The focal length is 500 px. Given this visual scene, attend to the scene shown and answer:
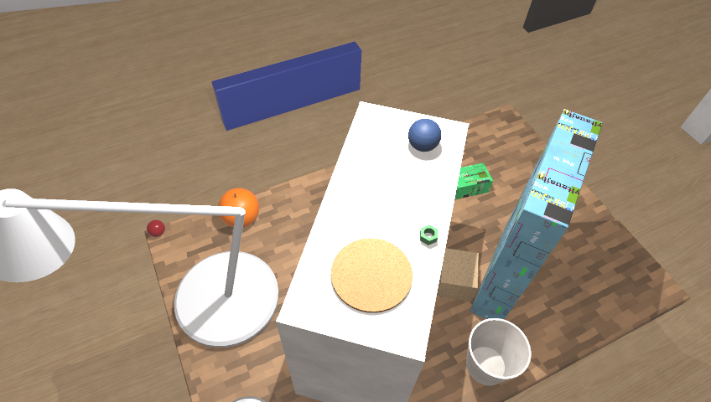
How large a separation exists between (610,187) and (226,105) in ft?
5.462

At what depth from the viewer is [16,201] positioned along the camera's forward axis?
1.808 ft

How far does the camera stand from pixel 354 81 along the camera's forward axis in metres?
2.342

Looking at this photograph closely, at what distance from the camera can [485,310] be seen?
790mm

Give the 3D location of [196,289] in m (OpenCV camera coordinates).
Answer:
(-0.261, 0.145, 0.812)

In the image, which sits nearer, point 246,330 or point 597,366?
point 246,330

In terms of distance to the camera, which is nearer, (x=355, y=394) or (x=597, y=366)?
(x=355, y=394)

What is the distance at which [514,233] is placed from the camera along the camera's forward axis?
0.617 m

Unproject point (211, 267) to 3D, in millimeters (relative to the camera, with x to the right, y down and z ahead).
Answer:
(-243, 113, 836)

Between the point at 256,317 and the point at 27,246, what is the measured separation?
1.103 feet

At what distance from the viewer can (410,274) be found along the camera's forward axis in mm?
542

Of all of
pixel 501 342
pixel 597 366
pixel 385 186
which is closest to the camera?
pixel 385 186

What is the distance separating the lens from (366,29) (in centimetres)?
268.7

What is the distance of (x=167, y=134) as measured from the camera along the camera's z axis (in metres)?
2.204

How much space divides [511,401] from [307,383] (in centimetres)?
113.2

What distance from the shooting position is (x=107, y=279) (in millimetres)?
1787

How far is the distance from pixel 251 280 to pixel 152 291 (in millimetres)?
1105
